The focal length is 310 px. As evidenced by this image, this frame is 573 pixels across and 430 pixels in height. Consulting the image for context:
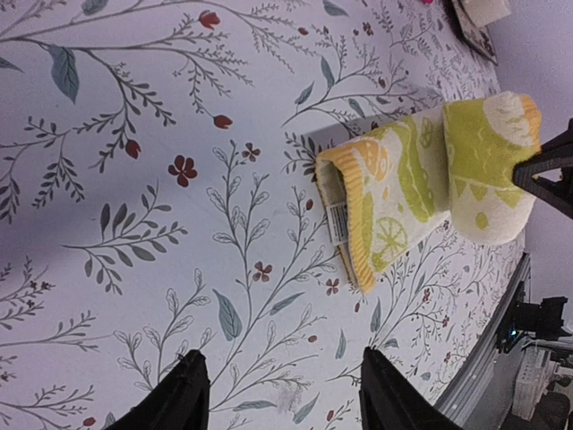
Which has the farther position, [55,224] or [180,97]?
[180,97]

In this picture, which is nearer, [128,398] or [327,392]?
[128,398]

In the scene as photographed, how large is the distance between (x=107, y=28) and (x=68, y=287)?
14.6cm

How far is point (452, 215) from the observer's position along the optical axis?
25.9cm

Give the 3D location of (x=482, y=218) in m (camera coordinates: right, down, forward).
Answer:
(0.166, 0.006, 0.219)

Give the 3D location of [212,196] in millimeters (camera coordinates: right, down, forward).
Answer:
(-41, -8, 174)

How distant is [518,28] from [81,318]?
864 mm

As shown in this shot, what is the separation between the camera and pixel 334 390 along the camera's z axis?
22.3 cm

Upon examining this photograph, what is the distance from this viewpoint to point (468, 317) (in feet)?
1.231

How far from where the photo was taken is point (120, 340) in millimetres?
140

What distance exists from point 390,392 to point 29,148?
18.3cm

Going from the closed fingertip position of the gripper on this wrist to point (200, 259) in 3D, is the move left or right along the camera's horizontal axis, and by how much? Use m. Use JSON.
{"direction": "left", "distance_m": 0.048}

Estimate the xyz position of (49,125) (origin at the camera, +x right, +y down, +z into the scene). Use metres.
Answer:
(-0.121, -0.044, 0.122)

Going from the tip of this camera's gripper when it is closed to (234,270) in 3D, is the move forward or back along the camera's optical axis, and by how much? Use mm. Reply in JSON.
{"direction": "forward", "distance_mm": 86}

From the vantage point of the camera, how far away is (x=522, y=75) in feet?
1.653

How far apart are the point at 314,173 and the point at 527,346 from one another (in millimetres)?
973

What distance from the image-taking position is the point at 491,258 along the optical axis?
1.417 ft

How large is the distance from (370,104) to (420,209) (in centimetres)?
11.0

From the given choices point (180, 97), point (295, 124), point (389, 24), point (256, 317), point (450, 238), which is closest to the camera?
point (180, 97)

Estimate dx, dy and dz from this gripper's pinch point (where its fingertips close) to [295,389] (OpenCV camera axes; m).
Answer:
(0.008, 0.081, 0.108)

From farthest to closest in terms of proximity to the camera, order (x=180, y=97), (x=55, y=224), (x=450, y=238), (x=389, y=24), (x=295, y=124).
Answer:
(x=450, y=238) → (x=389, y=24) → (x=295, y=124) → (x=180, y=97) → (x=55, y=224)

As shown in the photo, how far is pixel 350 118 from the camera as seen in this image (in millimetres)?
240

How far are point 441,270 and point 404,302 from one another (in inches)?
3.23

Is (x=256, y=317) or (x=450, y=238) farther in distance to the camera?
(x=450, y=238)

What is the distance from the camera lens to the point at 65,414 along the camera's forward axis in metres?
0.115

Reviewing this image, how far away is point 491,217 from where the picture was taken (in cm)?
21.2

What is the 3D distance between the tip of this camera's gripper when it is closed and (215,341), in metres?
0.092
